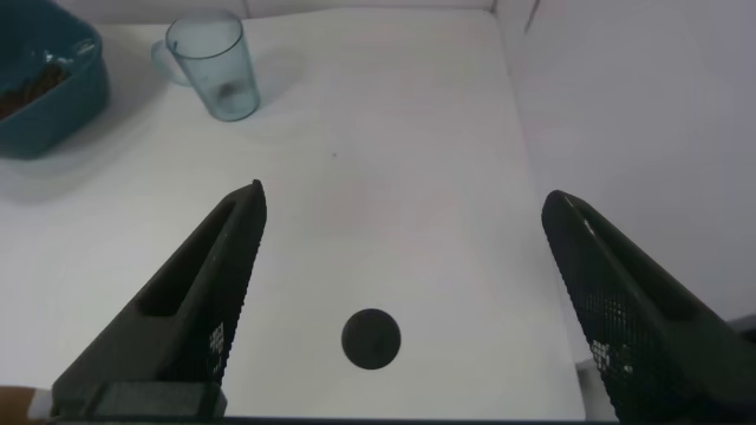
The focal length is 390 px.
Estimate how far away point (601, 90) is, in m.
0.342
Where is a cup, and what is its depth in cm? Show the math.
Pixel: (215, 67)
Opposite edges: (194, 89), (242, 31)
Span in the image = sqrt((242 - 194)^2 + (89 - 31)^2) = 75 px
Physical span: about 8.8 cm
Distance from the camera = focal length * physical span / span in the image = 390 * 8.8 / 75 = 45.8 cm
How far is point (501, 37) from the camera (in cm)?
58.1
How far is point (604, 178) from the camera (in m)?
0.338
